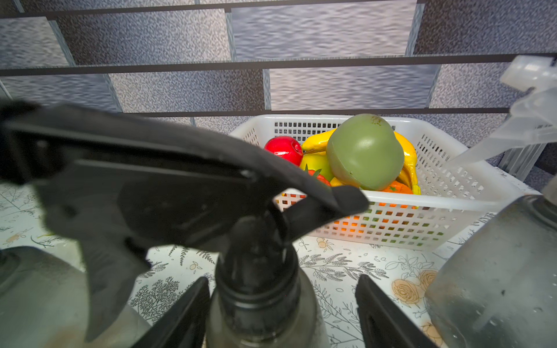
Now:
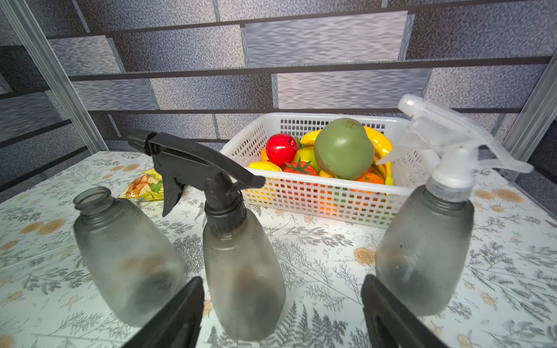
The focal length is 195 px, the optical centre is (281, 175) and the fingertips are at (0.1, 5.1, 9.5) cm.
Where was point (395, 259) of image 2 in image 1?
[475, 306]
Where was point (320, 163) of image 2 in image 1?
[336, 172]
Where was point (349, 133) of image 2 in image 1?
[376, 131]
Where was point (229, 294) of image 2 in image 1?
out of view
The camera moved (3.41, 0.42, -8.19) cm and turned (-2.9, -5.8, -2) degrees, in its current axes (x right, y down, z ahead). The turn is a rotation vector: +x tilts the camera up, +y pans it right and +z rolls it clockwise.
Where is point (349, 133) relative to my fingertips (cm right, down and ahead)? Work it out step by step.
Same point in image 1: (376, 131)
Lens distortion: small
Corrected for the turn = (376, 131) rotated by (2.9, 5.8, 2) degrees = (405, 122)
Disparity in x = 405 − 349 = 56 px
Pixels from centre = 405 − 281 = 124 px
Depth = (focal length × move right − pixels from centre × move ahead) ÷ disparity = (195 × 3.41 − 124 × (-8.19)) ÷ 56 = (664.95 − (-1015.56)) ÷ 56 = 1680.51 ÷ 56 = 30.0 cm
Right of the camera ≈ 10.5 cm
Down from the camera ≈ -6.0 cm
From the fingertips = (right, down, depth) − fingertips = (10.5, -6.0, 30.0) − (0.1, 5.1, 9.5) = (10.4, -11.1, 20.5) cm
Between the fingers? no
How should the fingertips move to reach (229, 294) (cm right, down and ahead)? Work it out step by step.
Same point in image 1: out of view, so can't triangulate
Depth ≈ 17.0 cm
Right of the camera ≈ -4.5 cm
Down from the camera ≈ 9.7 cm
From the fingertips = (right, down, depth) − fingertips = (-4.5, 9.7, 17.0) − (0.1, 5.1, 9.5) = (-4.6, 4.6, 7.5) cm
Between the fingers? no
